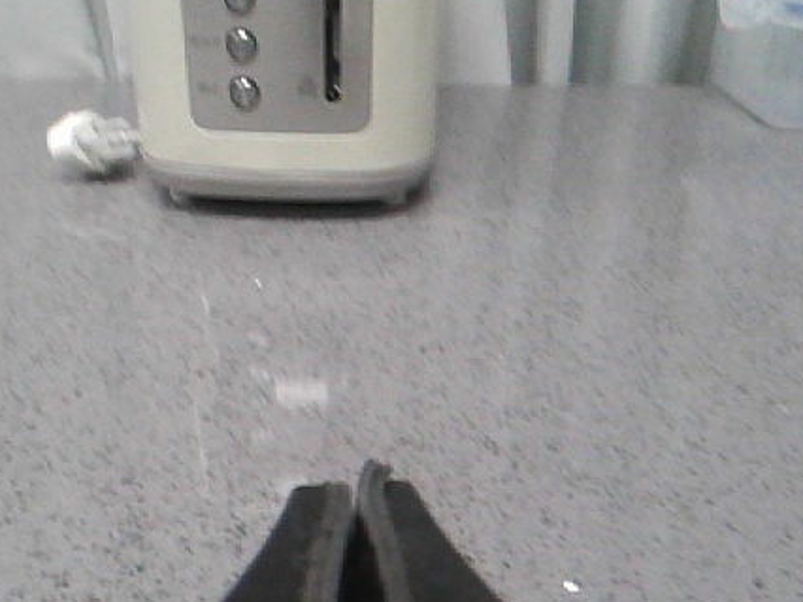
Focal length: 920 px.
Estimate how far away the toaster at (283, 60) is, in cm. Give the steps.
Actual size: about 13.9 cm
Edges: (134, 60), (436, 60)
Apparent size = 436 - 134 = 302 px
Distance from the camera = focal length * actual size / apparent size = 920 * 13.9 / 302 = 42.3 cm
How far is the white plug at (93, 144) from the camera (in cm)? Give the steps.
Actual size: about 3.4 cm
Edges: (93, 112), (93, 176)
Apparent size = 176 - 112 = 64 px
Distance from the camera = focal length * actual size / apparent size = 920 * 3.4 / 64 = 48.9 cm
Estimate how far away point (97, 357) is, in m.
0.347
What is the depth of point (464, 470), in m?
0.287
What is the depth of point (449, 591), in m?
0.090
